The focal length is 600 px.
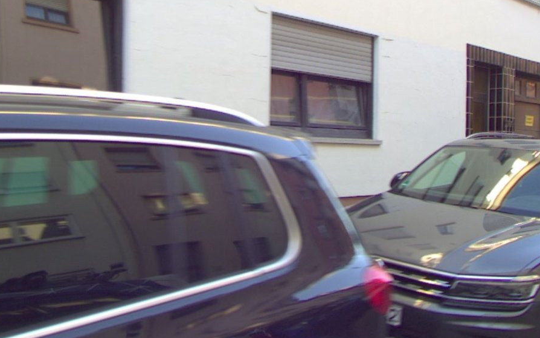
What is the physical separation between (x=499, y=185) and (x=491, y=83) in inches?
232

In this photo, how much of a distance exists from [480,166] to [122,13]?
3.77 m

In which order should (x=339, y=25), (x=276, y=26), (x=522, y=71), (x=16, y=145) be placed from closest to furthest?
(x=16, y=145) → (x=276, y=26) → (x=339, y=25) → (x=522, y=71)

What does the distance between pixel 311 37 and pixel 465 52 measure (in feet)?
11.8

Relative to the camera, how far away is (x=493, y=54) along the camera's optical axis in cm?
1069

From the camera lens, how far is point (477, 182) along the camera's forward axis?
5.93m

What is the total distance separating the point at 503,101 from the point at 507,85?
28cm

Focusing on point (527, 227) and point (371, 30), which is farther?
point (371, 30)

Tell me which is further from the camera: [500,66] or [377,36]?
[500,66]

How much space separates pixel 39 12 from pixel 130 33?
350cm

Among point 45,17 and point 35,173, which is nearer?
point 35,173

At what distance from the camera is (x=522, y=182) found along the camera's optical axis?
263 inches

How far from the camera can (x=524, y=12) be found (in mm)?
11428

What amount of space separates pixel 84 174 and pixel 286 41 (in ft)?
19.6

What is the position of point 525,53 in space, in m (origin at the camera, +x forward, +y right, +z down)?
(11.52, 4.76, -2.09)

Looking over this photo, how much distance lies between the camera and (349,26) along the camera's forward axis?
26.3 feet

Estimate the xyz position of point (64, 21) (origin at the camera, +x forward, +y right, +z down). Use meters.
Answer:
(9.03, -3.19, -2.19)

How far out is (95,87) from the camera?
1.70 metres

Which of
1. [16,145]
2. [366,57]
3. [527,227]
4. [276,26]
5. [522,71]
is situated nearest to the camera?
[16,145]

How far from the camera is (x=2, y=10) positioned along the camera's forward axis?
27.5 ft

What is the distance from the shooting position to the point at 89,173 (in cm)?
156

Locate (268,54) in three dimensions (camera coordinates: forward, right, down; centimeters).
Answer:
(700, -3, -129)

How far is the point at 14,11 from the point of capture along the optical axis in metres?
8.45
